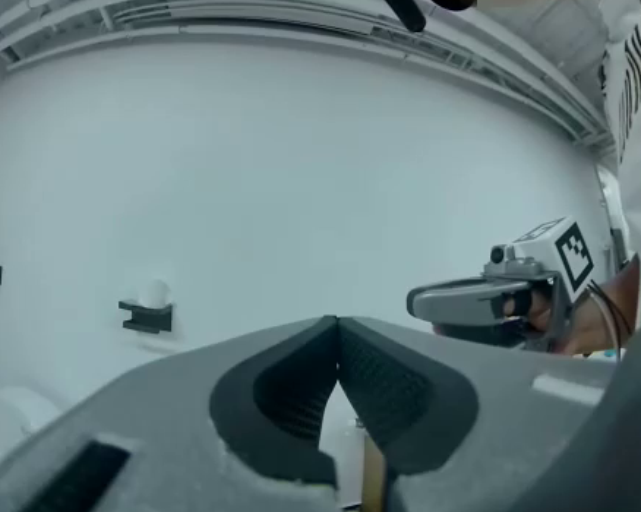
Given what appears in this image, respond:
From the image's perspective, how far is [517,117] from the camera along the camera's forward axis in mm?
1167

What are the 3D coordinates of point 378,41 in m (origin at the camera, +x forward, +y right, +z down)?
(0.933, 0.345, -1.304)

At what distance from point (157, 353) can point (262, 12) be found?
1.736 meters

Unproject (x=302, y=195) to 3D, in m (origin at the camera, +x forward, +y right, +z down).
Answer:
(0.880, -0.077, -0.248)

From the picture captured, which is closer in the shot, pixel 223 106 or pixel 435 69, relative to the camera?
pixel 223 106

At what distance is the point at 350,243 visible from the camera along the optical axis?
906mm

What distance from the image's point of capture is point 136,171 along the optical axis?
76.9 cm

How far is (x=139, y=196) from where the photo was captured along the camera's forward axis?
30.39 inches

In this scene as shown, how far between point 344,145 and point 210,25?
3.367 ft

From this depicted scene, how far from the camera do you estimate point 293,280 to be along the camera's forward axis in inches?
33.90

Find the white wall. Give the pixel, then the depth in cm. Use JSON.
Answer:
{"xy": [249, 177], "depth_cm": 84.7}

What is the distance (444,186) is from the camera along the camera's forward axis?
3.284 feet

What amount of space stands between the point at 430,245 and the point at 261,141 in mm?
911

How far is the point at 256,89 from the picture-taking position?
86.0cm

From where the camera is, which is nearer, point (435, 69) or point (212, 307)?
point (212, 307)

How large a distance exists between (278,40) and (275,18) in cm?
13.9

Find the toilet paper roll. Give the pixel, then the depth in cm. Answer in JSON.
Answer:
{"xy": [155, 297], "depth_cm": 68.3}

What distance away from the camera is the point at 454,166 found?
1021 millimetres
